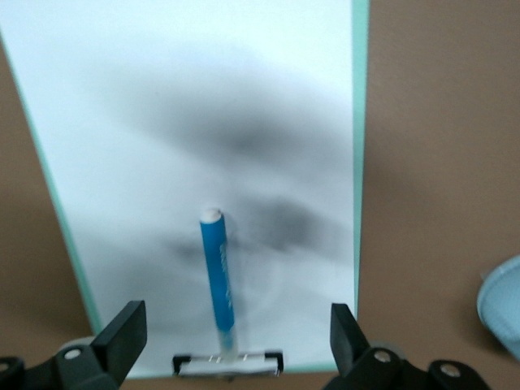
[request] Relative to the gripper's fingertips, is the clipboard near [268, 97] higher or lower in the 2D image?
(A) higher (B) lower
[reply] (A)
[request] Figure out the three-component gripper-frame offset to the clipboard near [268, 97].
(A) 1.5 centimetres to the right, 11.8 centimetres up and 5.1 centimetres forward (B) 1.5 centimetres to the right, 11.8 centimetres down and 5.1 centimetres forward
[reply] (A)
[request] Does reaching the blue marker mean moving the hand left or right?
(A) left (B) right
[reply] (A)
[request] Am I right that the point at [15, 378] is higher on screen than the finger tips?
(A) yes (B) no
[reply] (B)
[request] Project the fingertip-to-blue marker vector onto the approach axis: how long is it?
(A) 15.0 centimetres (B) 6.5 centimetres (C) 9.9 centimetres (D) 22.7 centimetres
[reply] (B)
